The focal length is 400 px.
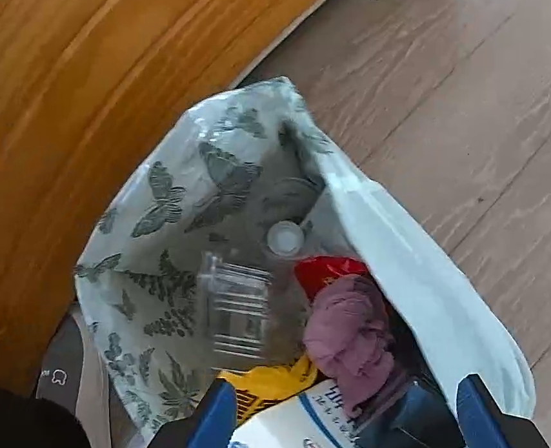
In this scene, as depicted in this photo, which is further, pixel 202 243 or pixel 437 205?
pixel 437 205

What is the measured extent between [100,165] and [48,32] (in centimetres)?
17.6

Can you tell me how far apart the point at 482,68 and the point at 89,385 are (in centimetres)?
67.0

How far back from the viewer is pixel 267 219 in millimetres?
343

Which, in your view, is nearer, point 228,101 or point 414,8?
point 228,101

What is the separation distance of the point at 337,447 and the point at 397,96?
401mm

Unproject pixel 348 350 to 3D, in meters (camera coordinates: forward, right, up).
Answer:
(0.264, 0.050, -0.088)

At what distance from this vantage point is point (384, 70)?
47.7 cm

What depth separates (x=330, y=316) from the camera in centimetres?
27.3

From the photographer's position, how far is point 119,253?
0.293 m

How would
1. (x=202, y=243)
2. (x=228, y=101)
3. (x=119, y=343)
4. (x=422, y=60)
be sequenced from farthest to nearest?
(x=422, y=60), (x=202, y=243), (x=119, y=343), (x=228, y=101)

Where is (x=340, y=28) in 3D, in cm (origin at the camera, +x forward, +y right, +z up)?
(52.4, 8.2, 28.6)

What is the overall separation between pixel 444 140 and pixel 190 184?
0.294 meters

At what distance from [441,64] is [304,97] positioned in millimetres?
183

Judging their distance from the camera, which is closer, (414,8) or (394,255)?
(394,255)

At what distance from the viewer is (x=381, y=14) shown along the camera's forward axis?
0.506m

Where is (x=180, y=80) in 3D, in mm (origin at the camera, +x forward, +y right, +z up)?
(428, -112, 165)

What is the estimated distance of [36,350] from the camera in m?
0.501

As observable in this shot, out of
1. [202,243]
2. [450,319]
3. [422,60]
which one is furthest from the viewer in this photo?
[422,60]

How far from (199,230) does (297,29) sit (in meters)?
0.391

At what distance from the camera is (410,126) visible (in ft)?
1.451

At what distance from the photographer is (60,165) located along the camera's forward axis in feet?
1.250

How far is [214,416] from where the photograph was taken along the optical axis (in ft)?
0.302
